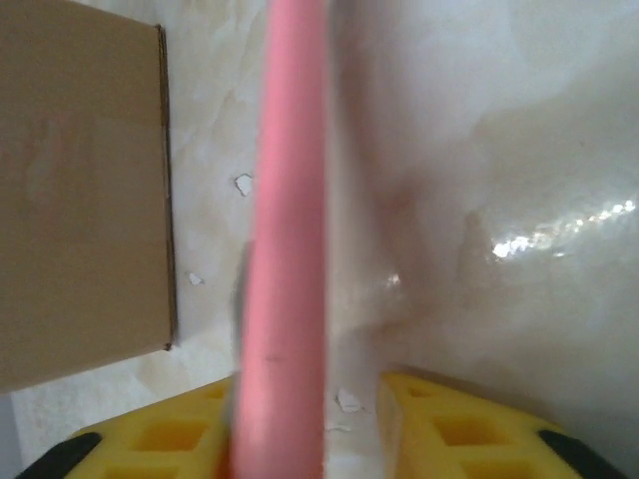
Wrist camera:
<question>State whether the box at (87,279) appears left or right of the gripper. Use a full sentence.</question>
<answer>Relative to the end effector, the box at (87,279) falls on the left.</answer>
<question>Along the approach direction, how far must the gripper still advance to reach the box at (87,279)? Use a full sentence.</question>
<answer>The forward offset of the box at (87,279) from the gripper's fingertips along the approach axis is 5.5cm.</answer>
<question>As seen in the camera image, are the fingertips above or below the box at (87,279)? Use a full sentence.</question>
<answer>The fingertips appear below the box at (87,279) in the camera image.</answer>
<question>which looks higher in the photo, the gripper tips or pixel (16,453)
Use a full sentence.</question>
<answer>In the photo, the gripper tips appear higher than pixel (16,453).</answer>
